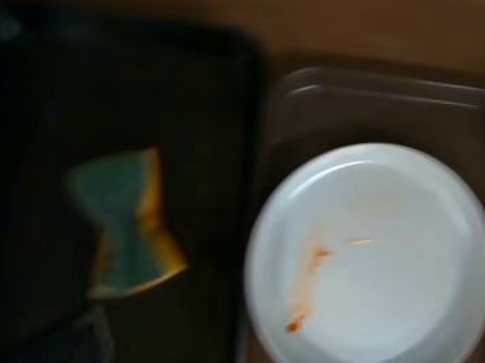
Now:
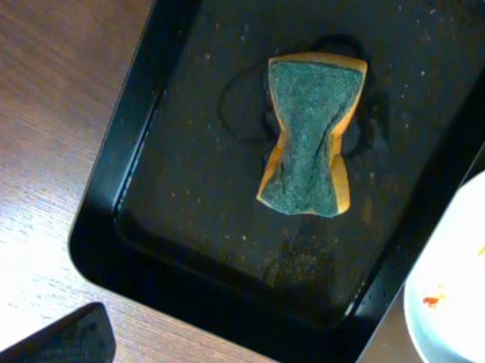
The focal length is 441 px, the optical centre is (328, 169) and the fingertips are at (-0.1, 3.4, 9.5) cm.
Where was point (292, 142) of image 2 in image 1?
[109, 229]
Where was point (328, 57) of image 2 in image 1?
[115, 154]
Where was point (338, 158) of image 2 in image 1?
[160, 231]
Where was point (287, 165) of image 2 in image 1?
[114, 251]
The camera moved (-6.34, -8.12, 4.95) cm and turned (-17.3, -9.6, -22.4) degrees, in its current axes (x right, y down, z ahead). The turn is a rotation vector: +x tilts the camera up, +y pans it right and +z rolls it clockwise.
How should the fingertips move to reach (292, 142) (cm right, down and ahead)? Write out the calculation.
Match in image 1: (109, 229)
Lens distortion: small
Corrected for the turn = (109, 229) rotated by (17.3, 9.6, 22.4) degrees = (208, 27)
Disparity in y = 27 - 142 = -115 px
Pixels from centre = 27 - 169 = -142 px
Depth = (focal length * move down - pixels from centre * move ahead) / disparity = (441 * (-8.12) - (-142) * 4.95) / (-115) = (-3580.92 - (-702.9)) / (-115) = -2878.02 / (-115) = 25.0 cm
Right of the camera = (x - centre x) * depth / focal length = (292 - 328) * 25.0 / 441 = -2.0 cm
Down from the camera = (y - centre y) * depth / focal length = (142 - 169) * 25.0 / 441 = -1.5 cm
Offset = (right, down, depth) - fingertips = (-2.0, -1.5, 25.0) - (-0.1, 3.4, 9.5) = (-1.9, -4.9, 15.5) cm
If I closed now, would that point be between the fingertips? no
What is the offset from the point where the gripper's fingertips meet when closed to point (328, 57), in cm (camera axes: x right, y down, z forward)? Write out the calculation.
Match in image 1: (115, 154)
Lens distortion: small
Corrected for the turn = (115, 154) rotated by (17.3, 9.6, 22.4) degrees = (233, -46)
Disparity in y = -46 - 57 = -103 px
Pixels from centre = -46 - 169 = -215 px
Depth = (focal length * move down - pixels from centre * move ahead) / disparity = (441 * (-8.12) - (-215) * 4.95) / (-103) = (-3580.92 - (-1064.25)) / (-103) = -2516.67 / (-103) = 24.4 cm
Right of the camera = (x - centre x) * depth / focal length = (328 - 328) * 24.4 / 441 = 0.0 cm
Down from the camera = (y - centre y) * depth / focal length = (57 - 169) * 24.4 / 441 = -6.2 cm
Offset = (right, down, depth) - fingertips = (0.0, -6.2, 24.4) - (-0.1, 3.4, 9.5) = (0.1, -9.6, 14.9) cm
If I closed now, would that point be between the fingertips? no
